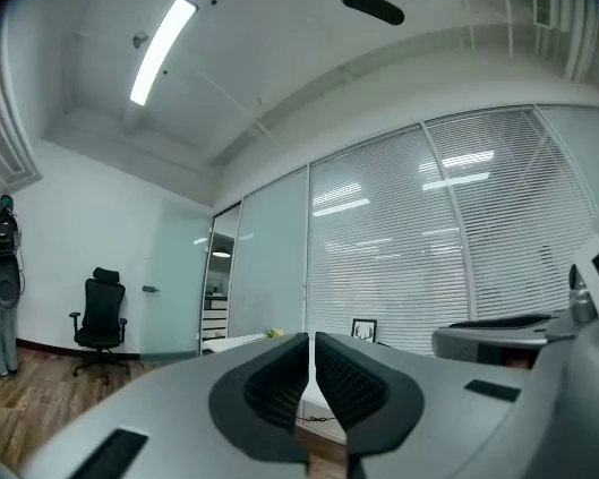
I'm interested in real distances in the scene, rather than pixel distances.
Going straight from the point at (181, 313) to the point at (410, 203) covers 3.294 m.
Relative to the camera, the point at (339, 274) sits at a depth of 1.228 m.
From the lens, the point at (181, 313) is about 2.341 m away.
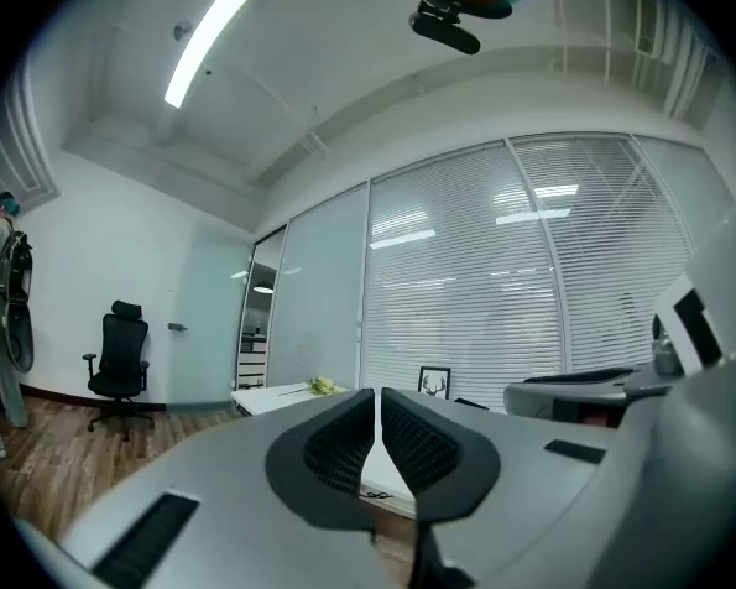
Going straight from the point at (369, 129) to the point at (361, 266) covers 1.676 m.
Relative to the camera, the point at (214, 269) sits at a depth of 2.176 m.
From the lens, the point at (339, 333) is about 1.322 m away.
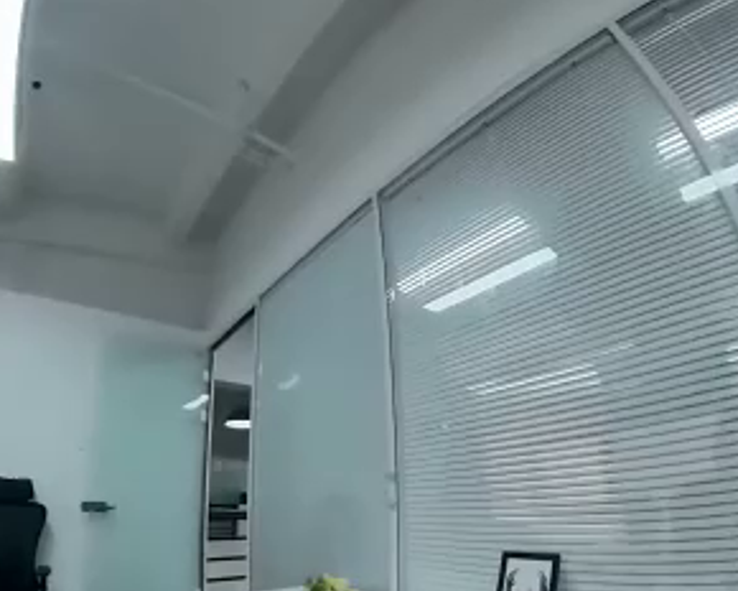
Going straight from the point at (288, 289) to the point at (29, 113) covers 2.314 m.
Relative to the camera, the point at (258, 579) sits at a depth of 1.671 m.
From the lens, the point at (29, 113) is about 2.170 m away.
